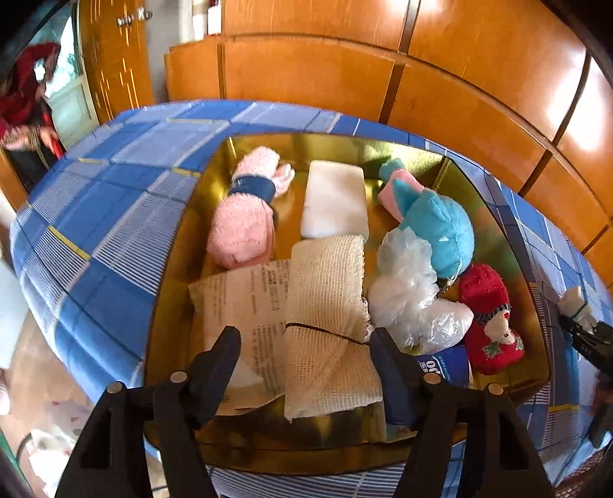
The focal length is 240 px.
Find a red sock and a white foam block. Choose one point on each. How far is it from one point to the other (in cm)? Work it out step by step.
Red sock: at (490, 326), depth ≈ 13.1 cm
White foam block: at (335, 199), depth ≈ 20.5 cm
Difference in the image plane ≈ 15.3 cm
Depth difference = 20.5 − 13.1 = 7.4 cm
Total distance = √(difference in the image plane² + depth difference²) = √(15.3² + 7.4²) = 17.0 cm
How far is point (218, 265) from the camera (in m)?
0.183
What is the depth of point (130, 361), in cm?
13.1
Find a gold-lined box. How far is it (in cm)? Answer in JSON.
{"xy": [172, 291], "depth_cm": 13.0}
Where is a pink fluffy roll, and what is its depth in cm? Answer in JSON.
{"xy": [245, 218], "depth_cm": 16.7}
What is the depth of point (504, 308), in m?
0.128
